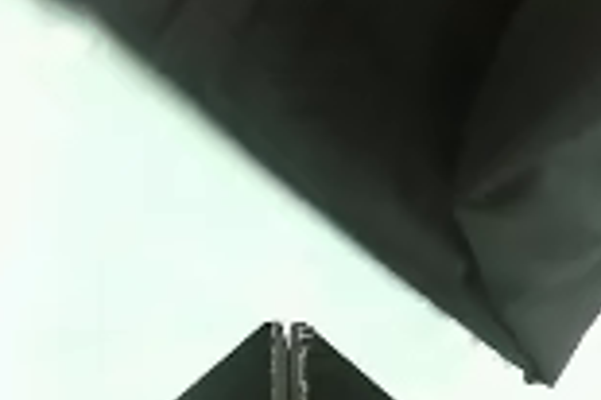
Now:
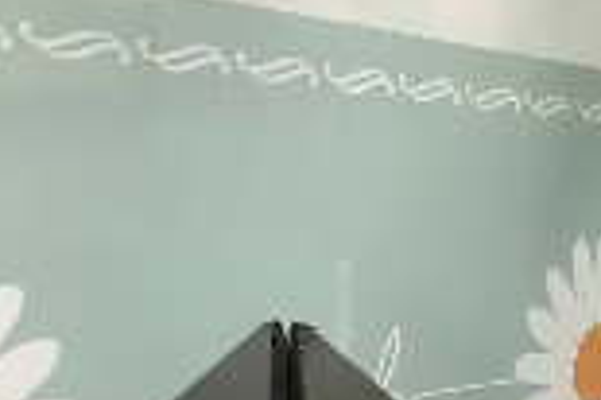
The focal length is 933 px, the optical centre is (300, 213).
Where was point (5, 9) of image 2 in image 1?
out of view
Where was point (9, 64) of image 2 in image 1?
out of view
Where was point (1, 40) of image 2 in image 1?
out of view
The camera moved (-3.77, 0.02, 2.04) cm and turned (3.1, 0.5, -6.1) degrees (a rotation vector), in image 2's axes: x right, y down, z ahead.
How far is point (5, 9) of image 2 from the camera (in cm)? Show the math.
In image 1: out of view, so can't triangulate
Depth ~ 24.4 cm
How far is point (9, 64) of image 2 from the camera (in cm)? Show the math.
In image 1: out of view, so can't triangulate
Depth ~ 24.6 cm
